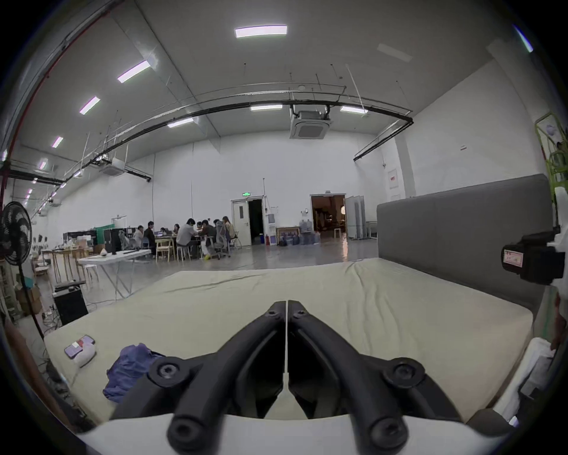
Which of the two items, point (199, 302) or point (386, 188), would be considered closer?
point (199, 302)

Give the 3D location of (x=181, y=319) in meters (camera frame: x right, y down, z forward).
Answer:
(-0.457, 0.405, 0.584)

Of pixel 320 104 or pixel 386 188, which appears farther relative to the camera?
pixel 386 188

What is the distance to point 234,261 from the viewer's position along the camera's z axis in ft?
13.934

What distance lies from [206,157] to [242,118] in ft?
8.259

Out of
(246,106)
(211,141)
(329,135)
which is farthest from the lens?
(329,135)

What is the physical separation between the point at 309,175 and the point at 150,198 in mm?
8094

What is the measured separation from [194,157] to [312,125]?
6082 mm

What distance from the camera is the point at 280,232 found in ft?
22.616

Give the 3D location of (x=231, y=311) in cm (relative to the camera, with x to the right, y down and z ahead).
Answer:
(-24.4, 38.5, 69.3)

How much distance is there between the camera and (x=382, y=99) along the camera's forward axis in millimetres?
4321

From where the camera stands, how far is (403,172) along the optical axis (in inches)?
243.59

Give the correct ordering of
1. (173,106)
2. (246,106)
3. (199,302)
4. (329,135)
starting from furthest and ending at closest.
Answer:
(329,135) > (173,106) > (246,106) > (199,302)

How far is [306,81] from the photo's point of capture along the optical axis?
151.45 inches

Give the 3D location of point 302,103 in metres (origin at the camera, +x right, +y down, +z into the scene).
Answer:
(0.432, -2.918, 3.254)

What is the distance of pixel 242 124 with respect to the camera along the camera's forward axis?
6310 mm

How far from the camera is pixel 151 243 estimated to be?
14.508 ft

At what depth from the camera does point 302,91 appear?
317.0 centimetres

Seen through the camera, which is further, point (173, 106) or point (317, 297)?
point (173, 106)

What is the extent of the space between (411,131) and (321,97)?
4794 mm

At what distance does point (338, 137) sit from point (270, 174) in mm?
3893

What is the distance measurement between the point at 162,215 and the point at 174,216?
791 millimetres

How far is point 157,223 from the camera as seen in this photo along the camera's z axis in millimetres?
6873
